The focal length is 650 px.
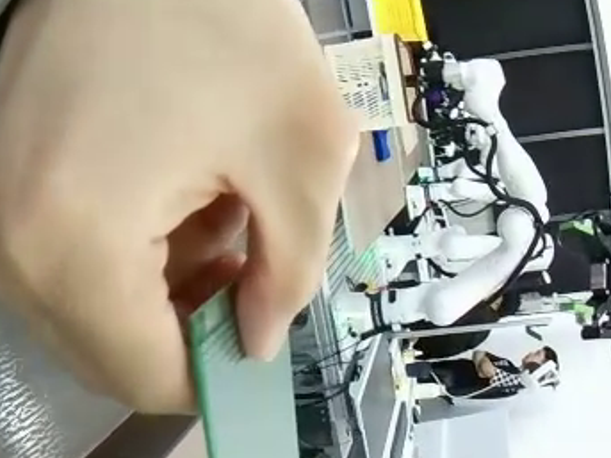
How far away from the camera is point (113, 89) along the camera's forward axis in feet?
0.46

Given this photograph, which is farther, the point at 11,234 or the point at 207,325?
the point at 207,325

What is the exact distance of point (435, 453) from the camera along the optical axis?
236.1 cm

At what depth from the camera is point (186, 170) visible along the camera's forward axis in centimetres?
15.0

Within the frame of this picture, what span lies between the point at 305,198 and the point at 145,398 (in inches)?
2.69

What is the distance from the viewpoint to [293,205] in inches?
6.65

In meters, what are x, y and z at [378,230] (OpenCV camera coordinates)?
(0.248, 0.004, 2.177)

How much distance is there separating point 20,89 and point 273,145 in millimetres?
64

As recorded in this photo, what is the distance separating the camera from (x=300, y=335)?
202.2 centimetres

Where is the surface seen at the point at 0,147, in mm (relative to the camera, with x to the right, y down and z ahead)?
(-71, -20, 139)

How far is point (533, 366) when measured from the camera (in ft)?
13.14

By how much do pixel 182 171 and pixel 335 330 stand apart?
1.87 m

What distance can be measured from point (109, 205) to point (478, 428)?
98.61 inches

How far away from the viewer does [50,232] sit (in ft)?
0.45

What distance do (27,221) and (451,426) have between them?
98.93 inches

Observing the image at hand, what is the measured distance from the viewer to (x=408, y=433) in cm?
267.6

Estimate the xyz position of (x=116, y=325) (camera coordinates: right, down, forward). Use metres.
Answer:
(-0.045, 0.023, 0.149)

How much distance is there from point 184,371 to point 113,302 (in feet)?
0.10

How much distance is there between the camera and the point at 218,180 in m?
0.16
